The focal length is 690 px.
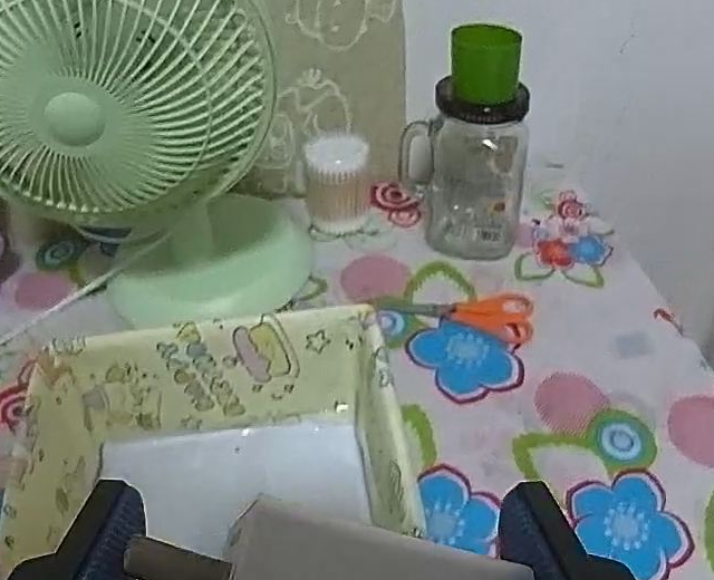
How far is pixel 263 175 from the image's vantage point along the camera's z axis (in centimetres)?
64.7

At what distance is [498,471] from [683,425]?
0.141m

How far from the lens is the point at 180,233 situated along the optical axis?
1.749 ft

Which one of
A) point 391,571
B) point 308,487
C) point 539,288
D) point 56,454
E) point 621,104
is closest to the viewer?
point 391,571

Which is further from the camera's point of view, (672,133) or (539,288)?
(672,133)

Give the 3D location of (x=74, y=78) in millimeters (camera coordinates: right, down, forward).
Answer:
(-146, -112, 325)

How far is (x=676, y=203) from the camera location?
0.781m

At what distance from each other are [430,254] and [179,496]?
295 millimetres

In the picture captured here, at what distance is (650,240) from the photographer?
31.86 inches

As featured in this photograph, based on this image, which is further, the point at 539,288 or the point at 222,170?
the point at 539,288

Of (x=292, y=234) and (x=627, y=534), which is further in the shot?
(x=292, y=234)

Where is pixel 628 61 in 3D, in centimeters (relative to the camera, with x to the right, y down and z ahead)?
(28.1, -23.6, 64.4)

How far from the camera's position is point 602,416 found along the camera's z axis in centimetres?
44.2

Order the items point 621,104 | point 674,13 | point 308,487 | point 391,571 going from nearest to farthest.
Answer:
point 391,571 < point 308,487 < point 674,13 < point 621,104

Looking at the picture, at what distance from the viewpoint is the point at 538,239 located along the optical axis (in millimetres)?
591

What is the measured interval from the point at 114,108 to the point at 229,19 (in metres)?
0.077

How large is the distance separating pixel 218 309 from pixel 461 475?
0.743 ft

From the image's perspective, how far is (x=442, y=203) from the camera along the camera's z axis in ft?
1.793

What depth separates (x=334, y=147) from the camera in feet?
1.886

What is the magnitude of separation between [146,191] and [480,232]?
271mm

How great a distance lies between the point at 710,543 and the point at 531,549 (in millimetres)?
347

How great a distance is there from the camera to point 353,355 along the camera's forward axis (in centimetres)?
40.2

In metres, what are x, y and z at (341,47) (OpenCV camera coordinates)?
(-0.012, -0.214, 0.581)
